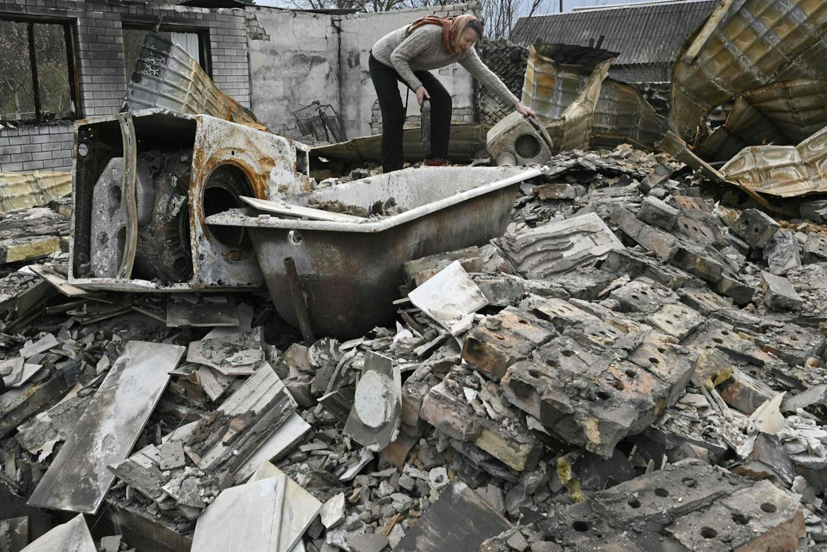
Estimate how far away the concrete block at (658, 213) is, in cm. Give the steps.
Edge pixels: (640, 206), (677, 220)
Real size ~ 24.9 cm
Size in the image = sqrt((677 - 640)**2 + (220 - 206)**2) = 40 px
Focal length ~ 630 px
Depth = focal length * real size / size in the image = 630 * 24.9 / 40 = 392.2 cm
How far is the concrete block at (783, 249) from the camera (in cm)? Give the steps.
Edge pixels: (781, 228), (781, 274)
Real size ~ 30.1 cm
Size in the image = 274 - 228 = 46 px
Depth = focal length * real size / size in the image = 630 * 30.1 / 46 = 412.2 cm
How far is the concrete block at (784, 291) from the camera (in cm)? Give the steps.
Edge pixels: (764, 300), (802, 300)
Real size ~ 20.2 cm
Size in the image = 802 - 764 = 38 px
Depth = focal length * real size / size in the image = 630 * 20.2 / 38 = 334.9 cm
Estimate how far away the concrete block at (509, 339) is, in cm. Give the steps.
Edge pixels: (470, 365), (534, 316)
Real size ~ 28.8 cm
Size in the image = sqrt((534 - 470)**2 + (365 - 316)**2) = 81 px
Depth = focal length * real size / size in the image = 630 * 28.8 / 81 = 224.0 cm
